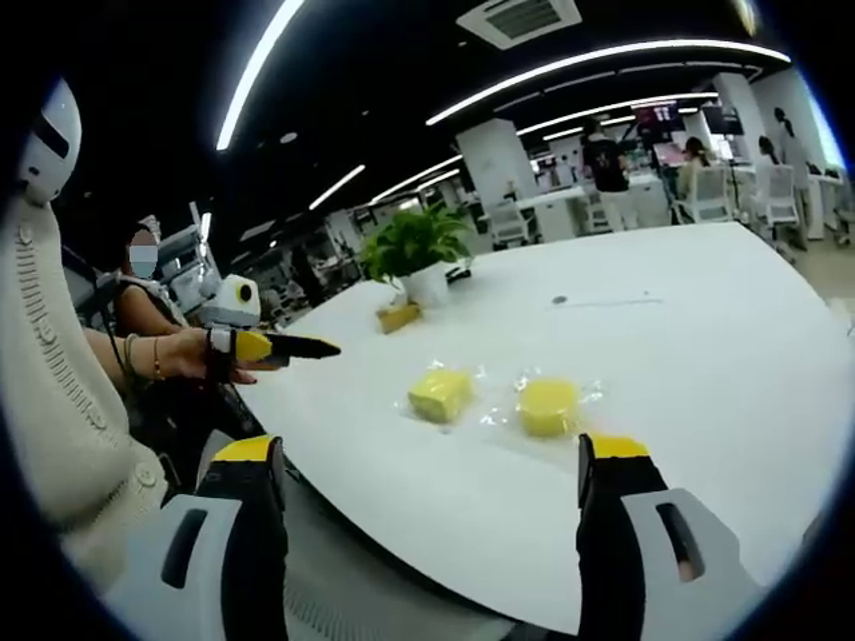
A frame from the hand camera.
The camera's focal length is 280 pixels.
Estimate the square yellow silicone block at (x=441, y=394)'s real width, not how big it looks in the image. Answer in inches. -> Somewhere near 3.9 inches.
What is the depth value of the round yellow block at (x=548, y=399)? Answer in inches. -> 12.3 inches from the camera.
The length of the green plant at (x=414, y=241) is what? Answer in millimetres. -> 345 millimetres.
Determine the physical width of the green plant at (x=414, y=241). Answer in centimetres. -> Around 18.8 centimetres across.
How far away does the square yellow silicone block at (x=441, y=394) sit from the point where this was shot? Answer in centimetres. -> It's roughly 41.3 centimetres from the lens.
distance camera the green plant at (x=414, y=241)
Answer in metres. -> The depth is 0.829 metres.
